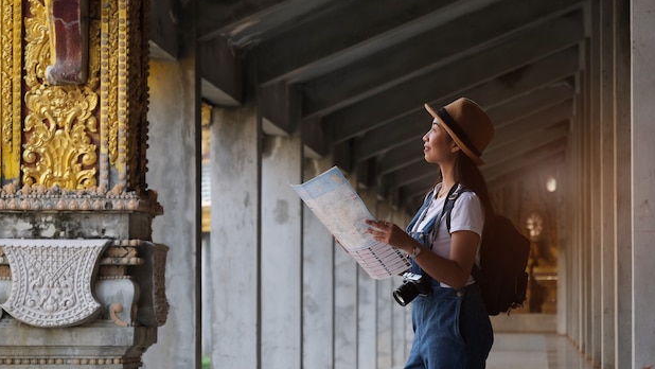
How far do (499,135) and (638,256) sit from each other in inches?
797

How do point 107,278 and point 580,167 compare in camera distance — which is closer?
point 107,278

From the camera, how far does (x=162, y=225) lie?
1023cm

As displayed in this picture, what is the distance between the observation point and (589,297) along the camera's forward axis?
19830 mm

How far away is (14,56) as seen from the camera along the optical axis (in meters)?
6.07

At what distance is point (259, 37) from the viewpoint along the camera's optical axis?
503 inches

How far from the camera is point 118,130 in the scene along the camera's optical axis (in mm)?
5894

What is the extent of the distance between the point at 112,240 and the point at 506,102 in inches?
693

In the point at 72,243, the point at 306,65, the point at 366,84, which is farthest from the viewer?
the point at 366,84

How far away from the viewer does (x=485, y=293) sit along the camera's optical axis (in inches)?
165

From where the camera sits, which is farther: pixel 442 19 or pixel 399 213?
pixel 399 213

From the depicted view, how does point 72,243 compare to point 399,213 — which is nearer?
point 72,243

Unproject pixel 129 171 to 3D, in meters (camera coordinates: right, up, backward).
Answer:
(-0.93, 0.06, -5.89)

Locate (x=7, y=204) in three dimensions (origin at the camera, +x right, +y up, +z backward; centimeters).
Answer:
(-145, -9, -572)

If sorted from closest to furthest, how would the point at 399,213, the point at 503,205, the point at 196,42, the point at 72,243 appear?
1. the point at 72,243
2. the point at 196,42
3. the point at 399,213
4. the point at 503,205

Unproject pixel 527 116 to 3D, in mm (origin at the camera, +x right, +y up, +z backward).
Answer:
(4105, 1405, -25843)

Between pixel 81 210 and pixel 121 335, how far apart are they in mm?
600

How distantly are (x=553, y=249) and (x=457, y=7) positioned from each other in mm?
25471

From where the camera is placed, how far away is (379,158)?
24.0 metres

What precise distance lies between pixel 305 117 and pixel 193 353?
632cm

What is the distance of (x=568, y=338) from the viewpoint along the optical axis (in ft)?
97.9

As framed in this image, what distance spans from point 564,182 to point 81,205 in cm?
3244

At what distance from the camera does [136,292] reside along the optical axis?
564 centimetres
